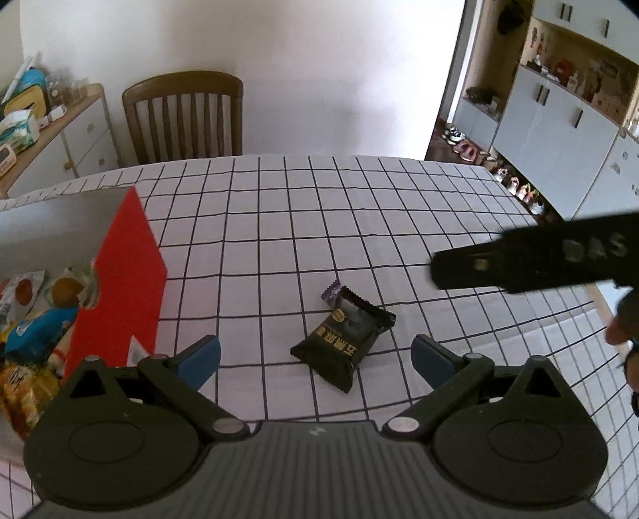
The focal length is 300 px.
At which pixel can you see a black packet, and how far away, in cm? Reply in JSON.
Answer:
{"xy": [343, 339], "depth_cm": 22.1}

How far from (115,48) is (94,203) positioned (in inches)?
35.65

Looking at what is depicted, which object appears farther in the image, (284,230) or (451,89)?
(451,89)

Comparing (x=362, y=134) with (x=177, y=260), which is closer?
(x=177, y=260)

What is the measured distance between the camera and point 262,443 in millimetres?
53

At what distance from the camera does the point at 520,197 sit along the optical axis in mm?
1844

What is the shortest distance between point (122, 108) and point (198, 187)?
2.638 feet

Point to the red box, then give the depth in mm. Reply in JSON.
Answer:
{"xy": [119, 279], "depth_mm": 172}

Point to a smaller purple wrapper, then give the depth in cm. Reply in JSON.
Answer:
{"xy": [332, 290], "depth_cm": 26.3}

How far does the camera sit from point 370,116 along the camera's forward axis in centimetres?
102.3

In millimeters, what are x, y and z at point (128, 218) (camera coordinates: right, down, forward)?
(-138, -35, 187)

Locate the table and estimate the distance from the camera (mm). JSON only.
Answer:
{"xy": [399, 223], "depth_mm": 354}

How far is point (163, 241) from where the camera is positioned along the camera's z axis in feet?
0.995

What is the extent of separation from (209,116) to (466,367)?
3.307 ft

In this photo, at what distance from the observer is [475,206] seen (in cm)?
40.2

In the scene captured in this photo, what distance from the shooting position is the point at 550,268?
0.297ft

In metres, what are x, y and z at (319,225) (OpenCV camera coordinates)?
(0.004, -0.046, 0.338)

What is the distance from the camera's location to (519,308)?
0.282 metres

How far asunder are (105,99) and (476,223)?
3.769 ft

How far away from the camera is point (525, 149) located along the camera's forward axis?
1.700 metres

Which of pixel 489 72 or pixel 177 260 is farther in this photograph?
pixel 489 72
